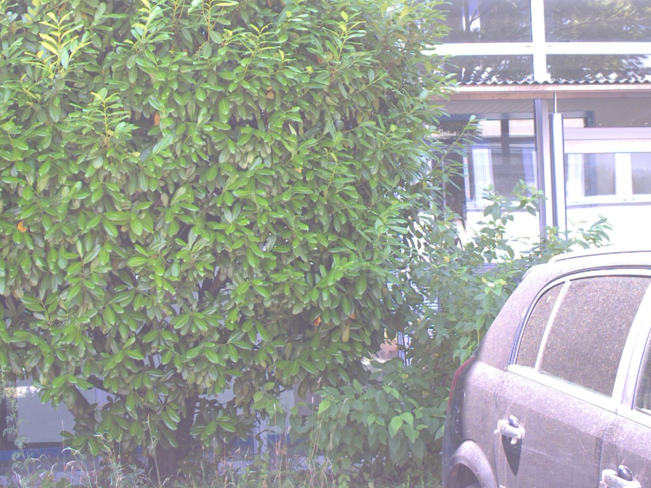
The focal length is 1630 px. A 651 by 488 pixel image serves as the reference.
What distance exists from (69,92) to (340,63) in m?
1.48

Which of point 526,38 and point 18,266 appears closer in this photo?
point 18,266

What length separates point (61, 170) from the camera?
26.4 ft

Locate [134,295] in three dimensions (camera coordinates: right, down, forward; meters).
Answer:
(-1.01, 0.27, 8.56)

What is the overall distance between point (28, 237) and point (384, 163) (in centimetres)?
194

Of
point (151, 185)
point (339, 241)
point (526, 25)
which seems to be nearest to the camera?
point (151, 185)

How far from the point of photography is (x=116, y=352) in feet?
28.1

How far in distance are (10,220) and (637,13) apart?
7.69 metres

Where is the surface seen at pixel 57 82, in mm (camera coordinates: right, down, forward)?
(-1331, -798, 8060)

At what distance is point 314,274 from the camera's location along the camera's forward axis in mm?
8586

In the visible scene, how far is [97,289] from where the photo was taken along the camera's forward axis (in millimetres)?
8159

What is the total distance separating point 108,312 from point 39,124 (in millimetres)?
999

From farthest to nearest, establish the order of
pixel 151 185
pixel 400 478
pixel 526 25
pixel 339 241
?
pixel 526 25, pixel 400 478, pixel 339 241, pixel 151 185

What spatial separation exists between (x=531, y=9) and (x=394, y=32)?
15.4ft

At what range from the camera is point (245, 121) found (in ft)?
27.2

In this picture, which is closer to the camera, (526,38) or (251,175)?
(251,175)

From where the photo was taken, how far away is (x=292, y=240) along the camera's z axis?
8451 millimetres

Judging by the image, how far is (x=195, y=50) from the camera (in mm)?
8306

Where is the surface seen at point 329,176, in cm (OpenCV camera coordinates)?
(2, -36, 860)

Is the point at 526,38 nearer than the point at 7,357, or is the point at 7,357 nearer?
the point at 7,357

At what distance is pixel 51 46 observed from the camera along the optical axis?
8.21 meters

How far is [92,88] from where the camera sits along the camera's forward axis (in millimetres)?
8192

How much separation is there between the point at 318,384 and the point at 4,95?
7.72 feet
